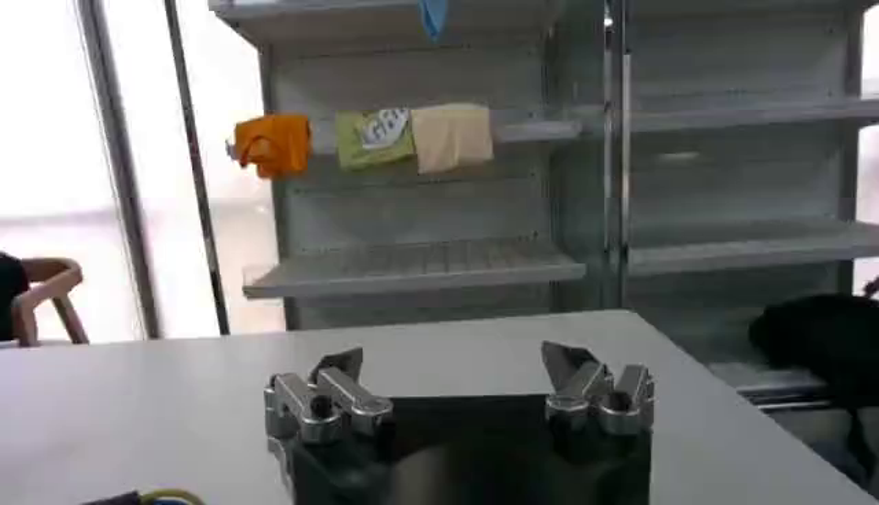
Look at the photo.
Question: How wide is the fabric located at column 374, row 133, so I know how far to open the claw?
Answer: 7.0 inches

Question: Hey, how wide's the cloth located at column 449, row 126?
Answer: 7.3 inches

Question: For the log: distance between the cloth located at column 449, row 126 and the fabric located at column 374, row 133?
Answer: 7.3 inches

